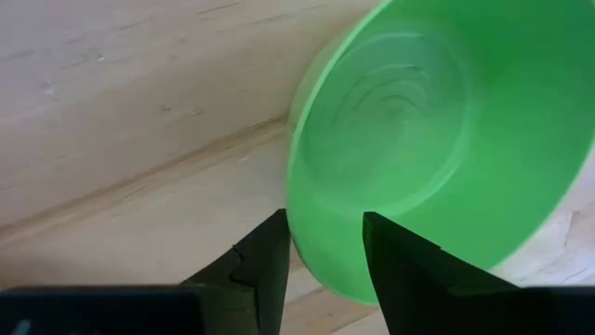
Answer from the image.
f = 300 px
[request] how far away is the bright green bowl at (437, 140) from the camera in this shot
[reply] about 0.145 m
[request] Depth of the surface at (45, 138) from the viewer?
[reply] about 0.097 m
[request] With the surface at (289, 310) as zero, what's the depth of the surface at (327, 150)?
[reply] about -0.036 m
